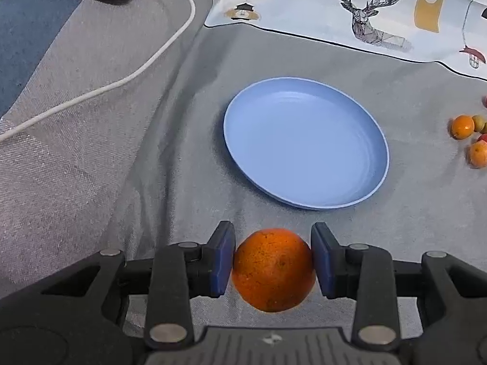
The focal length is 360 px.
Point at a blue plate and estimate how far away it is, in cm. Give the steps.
Pixel: (307, 143)
Edges: (226, 112), (385, 175)
Size in pixels = √((385 - 226)² + (175 - 112)²) = 171 px
Real size ≈ 19.6 cm
Depth = focal length × real size / size in pixels = 360 × 19.6 / 171 = 41.3 cm
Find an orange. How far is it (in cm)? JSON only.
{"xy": [272, 273], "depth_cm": 12.5}
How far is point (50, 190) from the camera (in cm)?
17.4
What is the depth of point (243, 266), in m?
0.130
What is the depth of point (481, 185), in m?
0.440
